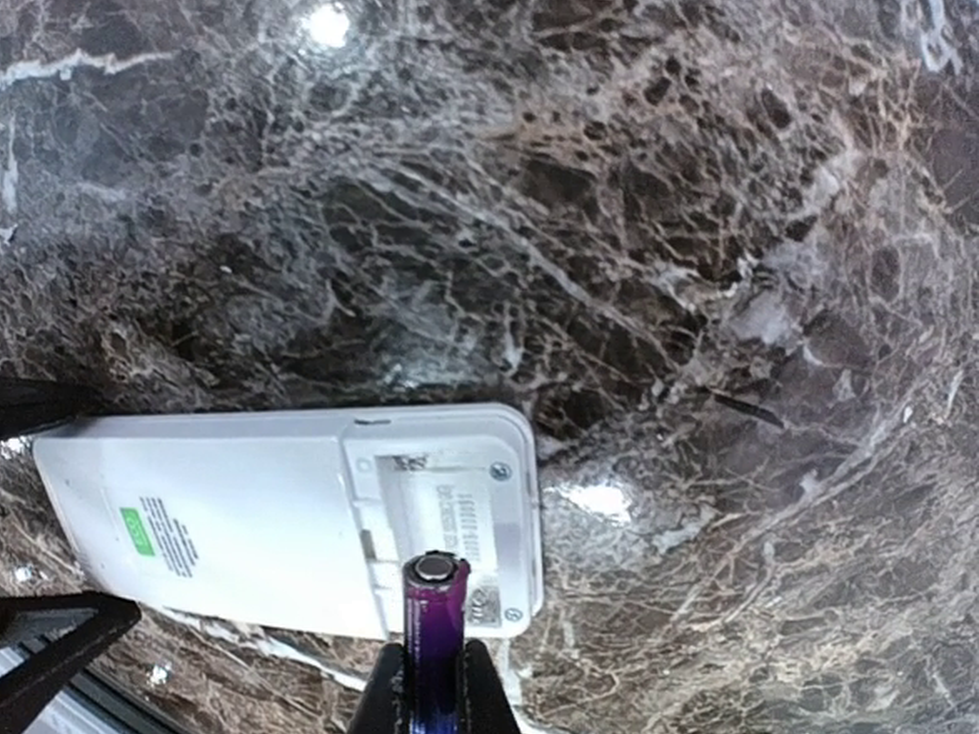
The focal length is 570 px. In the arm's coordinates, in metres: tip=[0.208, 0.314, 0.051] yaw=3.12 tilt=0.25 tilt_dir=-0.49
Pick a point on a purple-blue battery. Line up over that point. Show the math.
Purple-blue battery: pixel (436, 574)
Where the gripper would land: (431, 664)
Offset right in the image ~ 0.001 m
Offset up in the image ~ 0.024 m
Image right, in the arm's axes = (cos(yaw), sin(yaw)) = (cos(3.12), sin(3.12)) = (-1.000, 0.022)
Image up, in the arm's axes = (-sin(yaw), cos(yaw)) = (-0.022, -1.000)
Move = offset right * image right + offset up * image up = 0.001 * (-1.000, 0.022) + 0.024 * (-0.022, -1.000) = (-0.002, -0.024) m
Goal = tip + move = (0.208, 0.314) + (-0.002, -0.024) = (0.206, 0.290) m
Length of the move = sqrt((-0.002)**2 + (-0.024)**2) = 0.024 m
Lined up before moving (within 0.02 m)? 0.024 >= 0.02, so no
